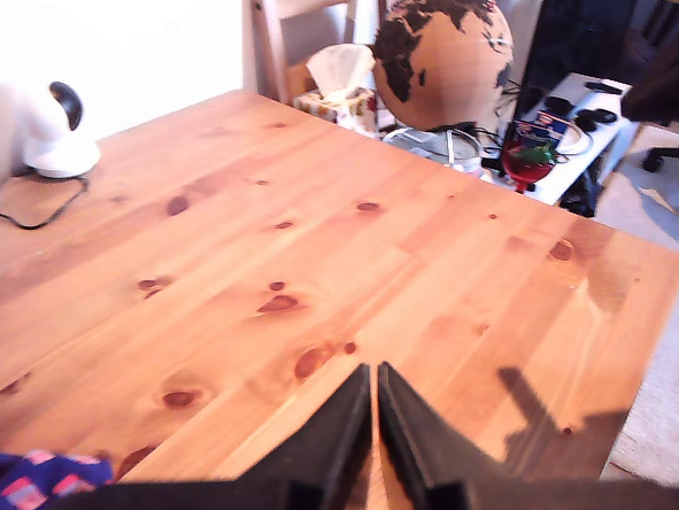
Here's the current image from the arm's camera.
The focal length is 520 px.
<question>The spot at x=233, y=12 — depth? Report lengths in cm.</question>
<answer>87.9</answer>
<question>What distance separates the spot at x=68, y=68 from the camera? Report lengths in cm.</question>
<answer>69.7</answer>
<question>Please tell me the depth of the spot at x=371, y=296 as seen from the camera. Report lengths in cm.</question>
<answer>52.2</answer>
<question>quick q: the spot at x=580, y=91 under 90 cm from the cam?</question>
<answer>no</answer>
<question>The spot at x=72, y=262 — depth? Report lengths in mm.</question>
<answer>553</answer>
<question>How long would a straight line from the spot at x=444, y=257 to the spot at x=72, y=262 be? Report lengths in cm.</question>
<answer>39.2</answer>
